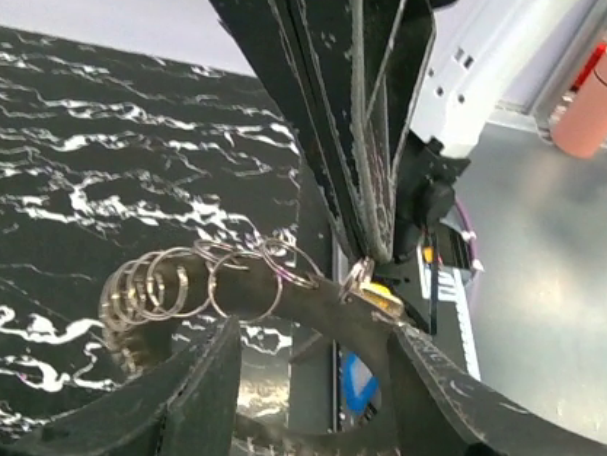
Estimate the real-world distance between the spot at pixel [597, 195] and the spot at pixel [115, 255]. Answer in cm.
59.0 cm

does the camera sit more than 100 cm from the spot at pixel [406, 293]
no

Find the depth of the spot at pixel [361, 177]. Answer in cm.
14.5 cm

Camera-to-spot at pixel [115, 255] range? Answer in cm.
50.7 cm

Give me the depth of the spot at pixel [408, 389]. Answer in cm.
11.0 cm

